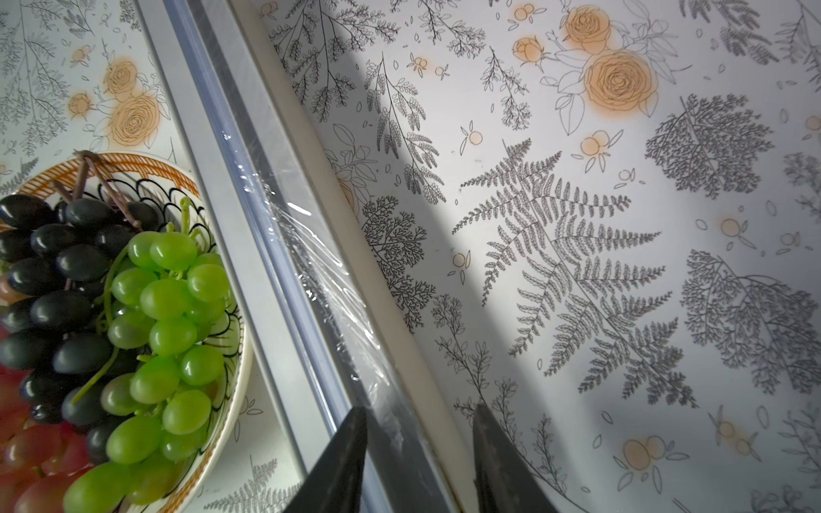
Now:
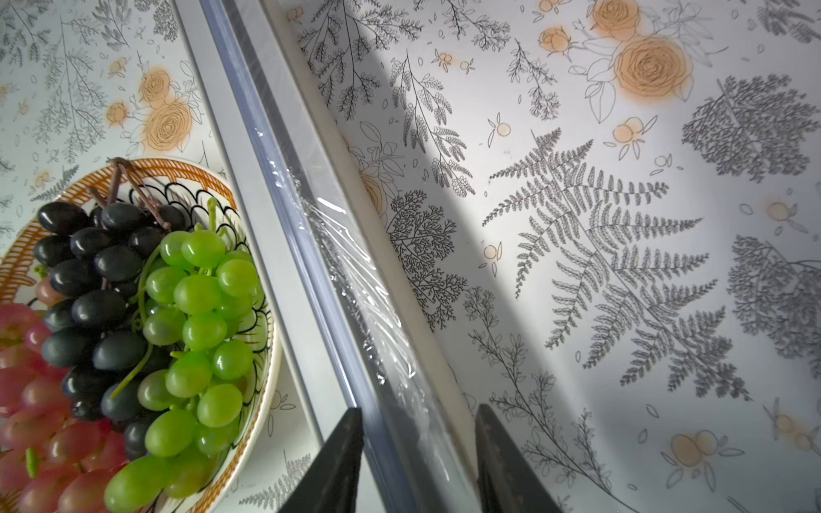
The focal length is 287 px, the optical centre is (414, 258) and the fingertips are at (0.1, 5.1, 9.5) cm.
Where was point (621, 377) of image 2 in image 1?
[579, 384]
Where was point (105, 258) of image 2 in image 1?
[68, 257]
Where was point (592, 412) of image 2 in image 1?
[551, 418]
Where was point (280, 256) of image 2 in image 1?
[250, 261]
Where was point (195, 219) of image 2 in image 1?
[168, 217]
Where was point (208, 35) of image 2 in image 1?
[171, 32]
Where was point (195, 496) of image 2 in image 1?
[159, 503]
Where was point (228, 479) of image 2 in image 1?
[194, 485]
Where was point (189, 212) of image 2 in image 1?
[162, 209]
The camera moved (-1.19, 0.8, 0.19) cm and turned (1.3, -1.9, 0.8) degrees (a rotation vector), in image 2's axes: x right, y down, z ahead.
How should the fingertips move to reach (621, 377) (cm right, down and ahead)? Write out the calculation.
Match in image 1: (579, 384)
Lens distortion: small
Corrected for the turn = (579, 384) rotated by (-1.3, 1.9, -0.8) degrees = (596, 392)
Shift in x = 596 - 621 = -25 px
Pixels from centre = 596 - 414 = 182 px
Depth = (focal length · move right - pixels from centre · move ahead) / shift = (287 · (-1.19) - 182 · 0.19) / (-25) = (-341.53 - 34.58) / (-25) = -376.11 / (-25) = 15.0 cm
Right of the camera ≈ 10.8 cm
Down from the camera ≈ 5.8 cm
From the fingertips = (right, down, depth) - fingertips = (10.8, 5.8, 15.0) - (0.1, 5.1, 9.5) = (10.7, 0.7, 5.5) cm
Is that point where the fingertips would close? no
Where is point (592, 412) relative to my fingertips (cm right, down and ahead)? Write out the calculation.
Match in image 1: (551, 418)
Lens distortion: small
Corrected for the turn = (551, 418) rotated by (-1.3, 1.9, -0.8) degrees = (567, 427)
Shift in x = 567 - 592 = -25 px
Pixels from centre = 567 - 414 = 153 px
Depth = (focal length · move right - pixels from centre · move ahead) / shift = (287 · (-1.19) - 153 · 0.19) / (-25) = (-341.53 - 29.07) / (-25) = -370.6 / (-25) = 14.8 cm
Right of the camera ≈ 9.2 cm
Down from the camera ≈ 7.4 cm
From the fingertips = (right, down, depth) - fingertips = (9.2, 7.4, 14.8) - (0.1, 5.1, 9.5) = (9.1, 2.3, 5.3) cm
Is that point where the fingertips would close? no
